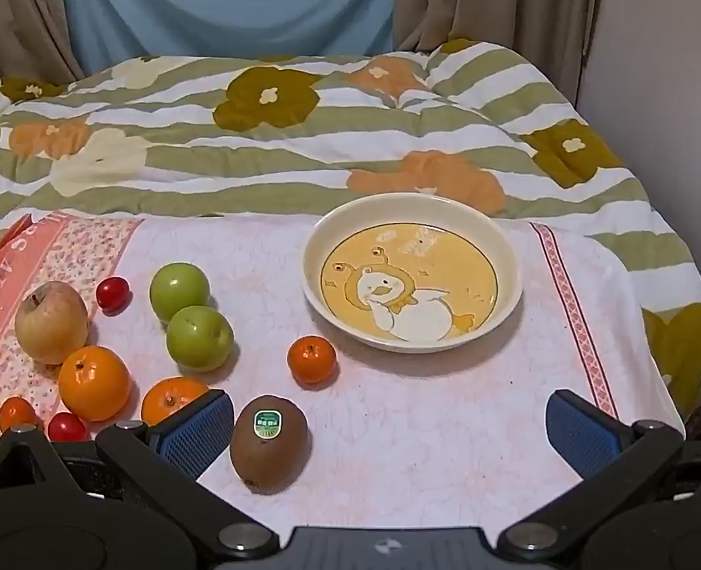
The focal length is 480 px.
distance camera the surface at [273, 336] From the look of it, the surface at [273, 336] is 41.5 cm from the camera.
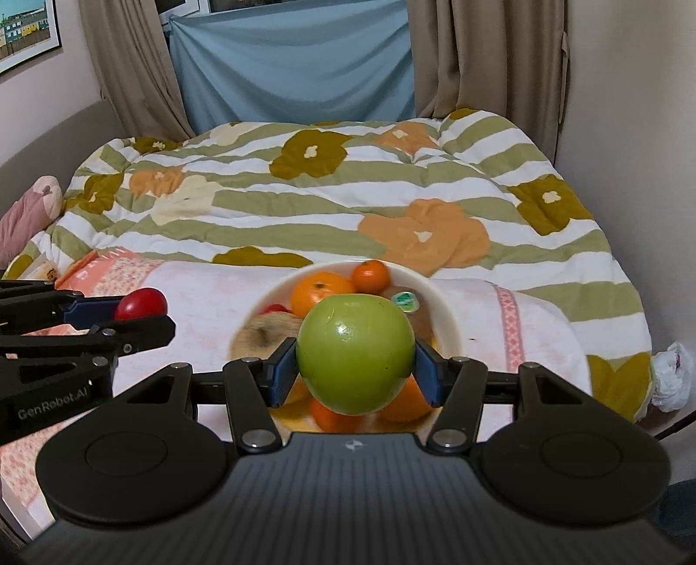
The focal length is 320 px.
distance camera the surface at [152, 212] From the look of it, the surface at [152, 212] is 87.2 cm from the camera.
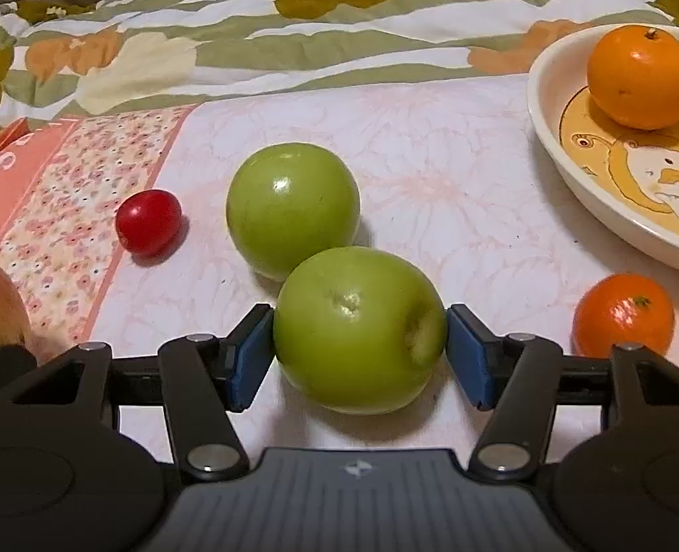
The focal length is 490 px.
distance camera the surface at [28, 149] From the look of it, the surface at [28, 149] is 32.4 cm from the camera.
